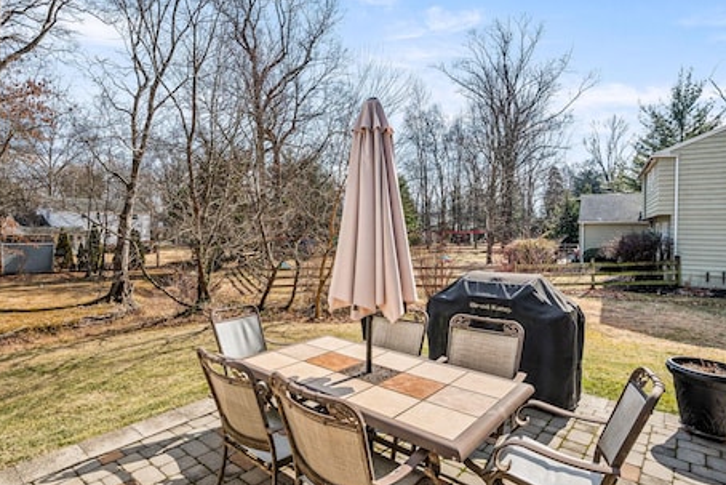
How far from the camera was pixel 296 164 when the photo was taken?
11.6 meters

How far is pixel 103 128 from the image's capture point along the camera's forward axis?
9261mm

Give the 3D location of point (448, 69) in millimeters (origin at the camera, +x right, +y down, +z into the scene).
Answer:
(4077, -8615, 21419)

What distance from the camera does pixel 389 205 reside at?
3.21 metres

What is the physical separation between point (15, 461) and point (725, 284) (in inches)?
650

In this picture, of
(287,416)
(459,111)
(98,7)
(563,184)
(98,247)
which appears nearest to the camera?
(287,416)

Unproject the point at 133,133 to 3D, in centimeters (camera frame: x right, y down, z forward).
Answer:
(-555, -262, 944)

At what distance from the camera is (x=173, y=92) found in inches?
367

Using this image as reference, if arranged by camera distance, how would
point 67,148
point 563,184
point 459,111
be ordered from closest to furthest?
point 67,148
point 459,111
point 563,184

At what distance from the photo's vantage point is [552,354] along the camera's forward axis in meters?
4.56

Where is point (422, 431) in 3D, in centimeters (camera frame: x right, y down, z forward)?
(30, 101, 240)

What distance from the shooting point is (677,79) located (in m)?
26.2

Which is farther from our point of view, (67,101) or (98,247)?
(98,247)

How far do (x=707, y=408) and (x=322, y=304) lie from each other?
6.80m

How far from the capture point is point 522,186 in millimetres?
24140

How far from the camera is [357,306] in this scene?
10.3 feet

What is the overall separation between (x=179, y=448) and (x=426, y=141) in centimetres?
2742

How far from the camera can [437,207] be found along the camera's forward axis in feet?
102

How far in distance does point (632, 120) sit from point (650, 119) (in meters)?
1.84

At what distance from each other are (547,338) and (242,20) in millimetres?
12583

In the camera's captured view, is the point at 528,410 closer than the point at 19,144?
Yes

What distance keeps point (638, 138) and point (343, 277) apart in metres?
31.1

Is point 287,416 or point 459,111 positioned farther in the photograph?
point 459,111
